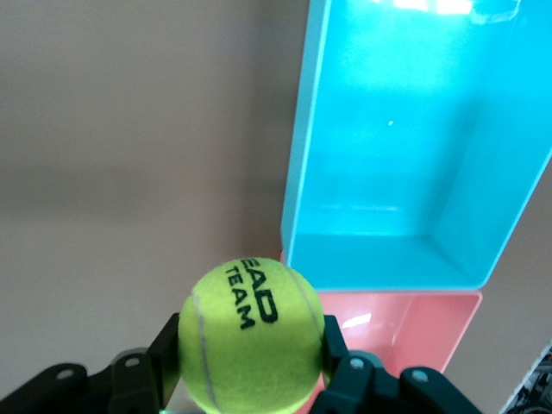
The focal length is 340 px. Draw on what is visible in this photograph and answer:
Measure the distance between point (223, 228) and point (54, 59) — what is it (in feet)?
0.80

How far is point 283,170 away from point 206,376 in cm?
29.1

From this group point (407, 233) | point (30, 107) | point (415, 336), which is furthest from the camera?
point (415, 336)

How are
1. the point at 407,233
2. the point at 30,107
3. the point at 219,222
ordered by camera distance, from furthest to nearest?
the point at 407,233, the point at 219,222, the point at 30,107

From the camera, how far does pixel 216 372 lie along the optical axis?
12.8 cm

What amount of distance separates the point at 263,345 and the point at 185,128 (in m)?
0.28

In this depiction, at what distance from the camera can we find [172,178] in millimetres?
382

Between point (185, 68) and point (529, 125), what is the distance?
347 mm

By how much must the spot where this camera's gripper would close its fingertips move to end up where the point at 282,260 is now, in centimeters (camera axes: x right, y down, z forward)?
(1.6, 0.7, 27.0)

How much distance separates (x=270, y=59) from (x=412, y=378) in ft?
1.03

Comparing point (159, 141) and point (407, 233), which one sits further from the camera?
point (407, 233)

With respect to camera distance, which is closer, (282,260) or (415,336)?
(282,260)

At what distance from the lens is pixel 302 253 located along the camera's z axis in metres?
0.41

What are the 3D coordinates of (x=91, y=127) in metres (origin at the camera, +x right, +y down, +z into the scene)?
(-0.193, -0.084, 0.344)

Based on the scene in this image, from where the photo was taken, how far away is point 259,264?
0.16 metres

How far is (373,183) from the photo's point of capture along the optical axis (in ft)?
1.38

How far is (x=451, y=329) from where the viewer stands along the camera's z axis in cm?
44.3

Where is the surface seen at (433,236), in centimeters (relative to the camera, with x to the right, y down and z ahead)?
(21.7, 4.0, 46.5)

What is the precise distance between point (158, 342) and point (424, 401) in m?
0.10

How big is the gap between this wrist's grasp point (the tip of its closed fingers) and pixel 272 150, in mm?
252

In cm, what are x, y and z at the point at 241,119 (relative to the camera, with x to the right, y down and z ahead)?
(-3.9, -9.6, 36.1)

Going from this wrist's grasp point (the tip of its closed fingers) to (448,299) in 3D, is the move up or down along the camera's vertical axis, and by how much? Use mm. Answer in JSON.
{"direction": "down", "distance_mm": 64}

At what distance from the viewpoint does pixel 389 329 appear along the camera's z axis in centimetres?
55.4

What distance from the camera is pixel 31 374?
496 millimetres

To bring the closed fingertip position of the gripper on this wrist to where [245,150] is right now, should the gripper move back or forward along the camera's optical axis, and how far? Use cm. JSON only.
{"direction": "forward", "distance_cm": 21.4}

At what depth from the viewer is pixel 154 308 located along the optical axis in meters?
0.47

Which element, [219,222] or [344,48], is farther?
[219,222]
